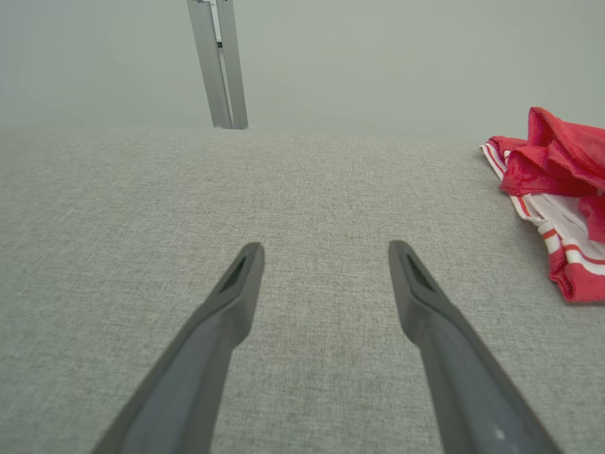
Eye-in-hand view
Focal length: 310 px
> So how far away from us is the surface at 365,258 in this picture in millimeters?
184 millimeters
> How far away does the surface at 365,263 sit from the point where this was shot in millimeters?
181 millimeters
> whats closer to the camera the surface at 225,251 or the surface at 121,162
the surface at 225,251
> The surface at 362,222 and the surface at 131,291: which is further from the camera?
the surface at 362,222
